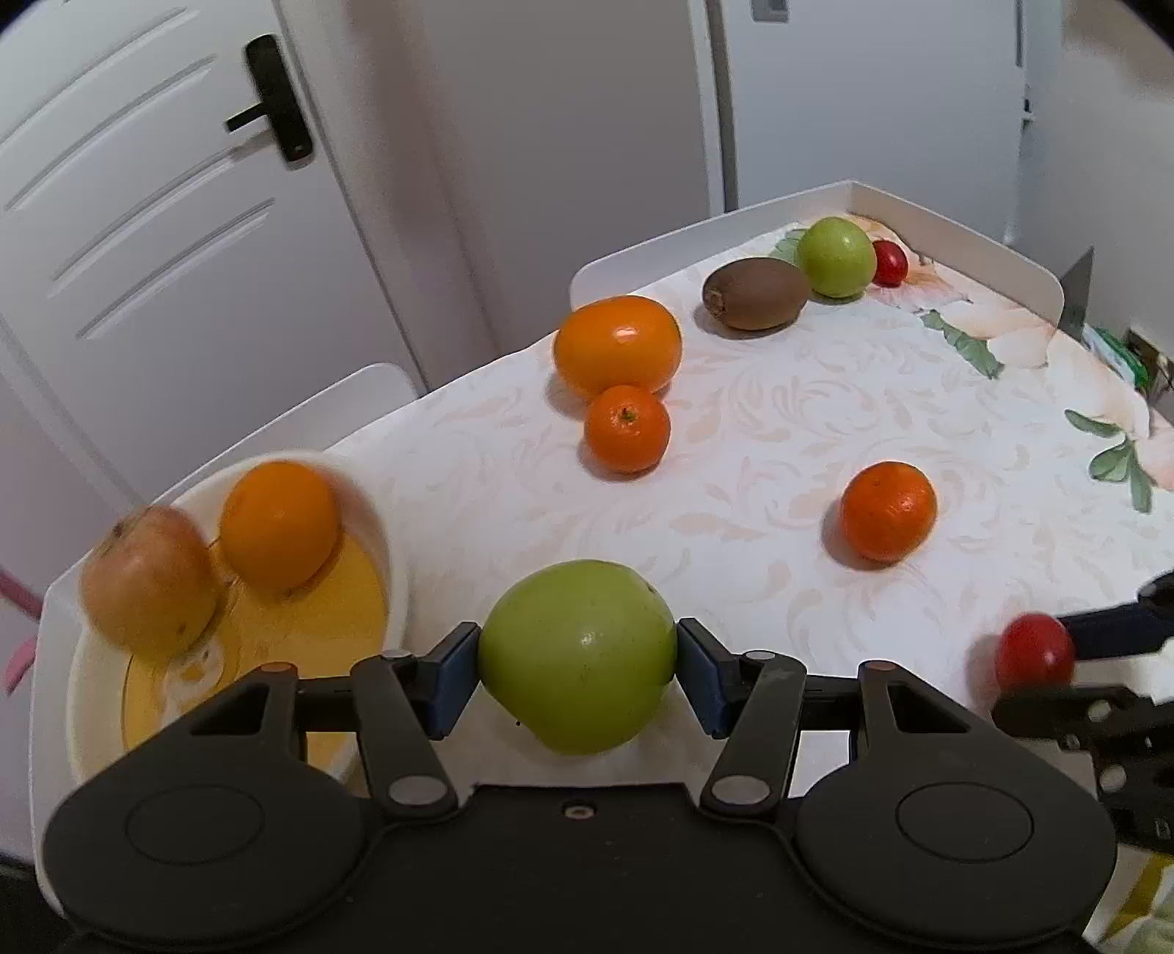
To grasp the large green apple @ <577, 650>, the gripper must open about 4.8 cm.
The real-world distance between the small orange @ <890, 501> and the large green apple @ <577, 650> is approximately 12.5 cm.
